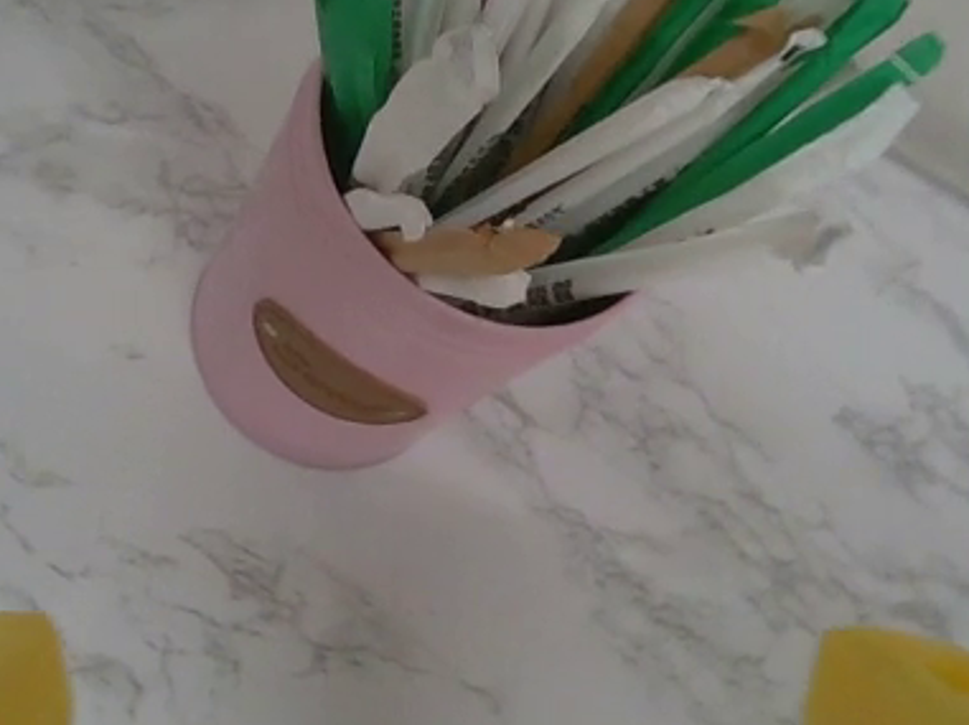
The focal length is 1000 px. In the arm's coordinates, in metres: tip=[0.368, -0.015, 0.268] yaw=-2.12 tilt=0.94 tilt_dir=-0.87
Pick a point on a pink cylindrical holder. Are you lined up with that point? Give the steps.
Pink cylindrical holder: at (326, 354)
Going straight down, the gripper lands at: (118, 707)
Error right in the picture ~ 0.033 m
Error up in the picture ~ 0.092 m
Picture right, in the arm's axes = (cos(yaw), sin(yaw)) = (cos(-2.12), sin(-2.12)) = (-0.522, -0.853)
Picture up, in the arm's axes = (-sin(yaw), cos(yaw)) = (0.853, -0.522)
Move = error right * picture right + error up * picture up = 0.033 * (-0.522, -0.853) + 0.092 * (0.853, -0.522) = (0.061, -0.076) m
Target = tip + move = (0.368, -0.015) + (0.061, -0.076) = (0.429, -0.091) m
Distance to move = sqrt(0.061**2 + (-0.076)**2) = 0.097 m
Lined up (within 0.02 m)? 0.097 >= 0.02, so no
